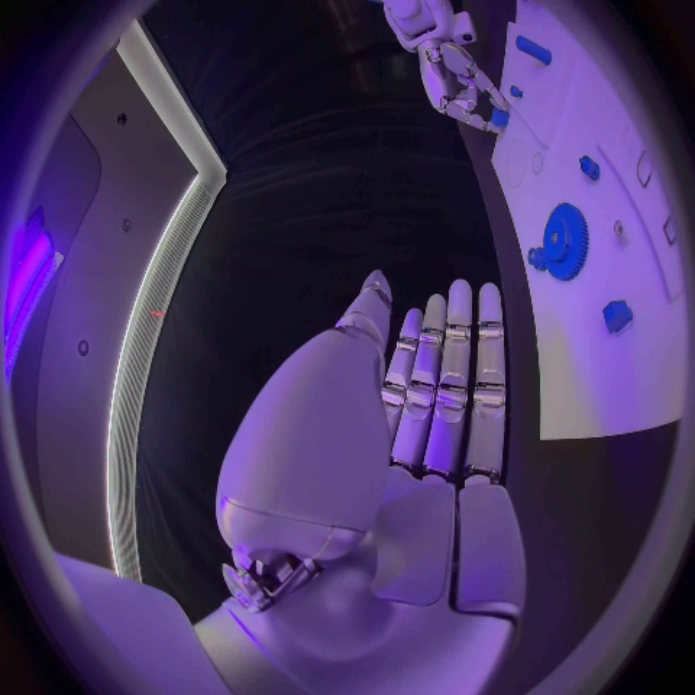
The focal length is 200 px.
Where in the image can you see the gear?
[561, 239]

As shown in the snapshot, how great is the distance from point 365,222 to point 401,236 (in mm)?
158

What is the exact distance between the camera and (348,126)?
2.886 ft

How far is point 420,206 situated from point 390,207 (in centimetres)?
12.3

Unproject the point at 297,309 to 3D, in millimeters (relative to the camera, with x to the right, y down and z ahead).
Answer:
(-200, -115, 708)

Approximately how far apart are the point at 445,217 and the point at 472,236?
0.395 feet

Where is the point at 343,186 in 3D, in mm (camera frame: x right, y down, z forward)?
(-37, -606, 807)

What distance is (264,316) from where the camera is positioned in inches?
29.09

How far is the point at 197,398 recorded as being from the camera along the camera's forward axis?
0.741 m

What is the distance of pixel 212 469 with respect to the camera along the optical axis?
65.4 centimetres

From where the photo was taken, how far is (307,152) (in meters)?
0.937

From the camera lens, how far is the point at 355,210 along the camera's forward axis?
755mm

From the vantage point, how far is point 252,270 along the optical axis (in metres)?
0.820

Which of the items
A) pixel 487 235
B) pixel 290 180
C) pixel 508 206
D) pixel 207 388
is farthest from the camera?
pixel 290 180

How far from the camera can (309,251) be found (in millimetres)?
760

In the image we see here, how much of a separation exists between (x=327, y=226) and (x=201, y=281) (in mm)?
781

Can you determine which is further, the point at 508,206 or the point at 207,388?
the point at 207,388

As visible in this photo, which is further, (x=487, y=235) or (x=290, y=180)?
(x=290, y=180)
